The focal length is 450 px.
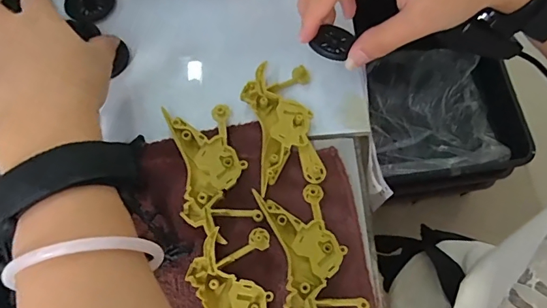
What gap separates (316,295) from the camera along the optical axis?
0.294m

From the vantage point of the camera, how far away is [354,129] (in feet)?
1.137

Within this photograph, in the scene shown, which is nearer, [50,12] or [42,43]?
[42,43]

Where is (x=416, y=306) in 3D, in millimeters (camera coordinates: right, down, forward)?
(136, 145, 416)

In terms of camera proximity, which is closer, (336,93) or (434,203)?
(336,93)

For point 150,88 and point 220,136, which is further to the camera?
point 150,88

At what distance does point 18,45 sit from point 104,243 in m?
0.135

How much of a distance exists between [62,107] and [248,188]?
134mm

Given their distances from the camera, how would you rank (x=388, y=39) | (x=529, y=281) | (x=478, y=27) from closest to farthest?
(x=529, y=281) → (x=388, y=39) → (x=478, y=27)

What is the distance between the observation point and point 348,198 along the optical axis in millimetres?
328

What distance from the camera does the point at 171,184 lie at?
0.324m

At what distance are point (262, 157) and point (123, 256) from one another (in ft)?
0.470

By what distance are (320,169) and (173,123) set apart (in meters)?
0.113

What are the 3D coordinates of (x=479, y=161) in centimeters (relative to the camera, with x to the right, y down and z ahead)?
(45.1, 1.6, 94.1)

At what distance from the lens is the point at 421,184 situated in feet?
3.051

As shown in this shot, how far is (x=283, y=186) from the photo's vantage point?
0.324 m

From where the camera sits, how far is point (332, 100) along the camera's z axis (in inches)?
13.86

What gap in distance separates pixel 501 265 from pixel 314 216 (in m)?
0.149

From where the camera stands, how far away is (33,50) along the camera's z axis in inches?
10.28

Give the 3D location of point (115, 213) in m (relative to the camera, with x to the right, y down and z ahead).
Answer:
(-0.074, 0.028, 0.219)

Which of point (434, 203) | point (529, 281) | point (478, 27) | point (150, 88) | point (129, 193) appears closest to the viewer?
point (129, 193)

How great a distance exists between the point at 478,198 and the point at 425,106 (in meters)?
0.296

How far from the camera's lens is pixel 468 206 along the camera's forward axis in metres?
1.112
